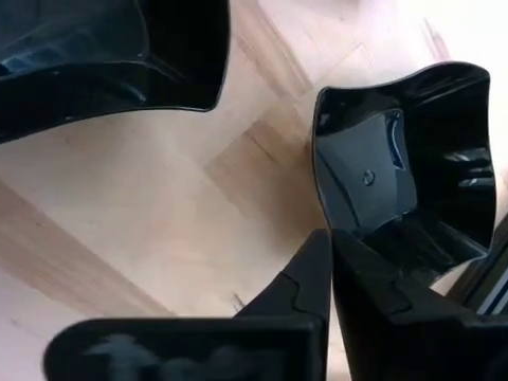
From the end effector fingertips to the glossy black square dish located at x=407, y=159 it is 73 mm.
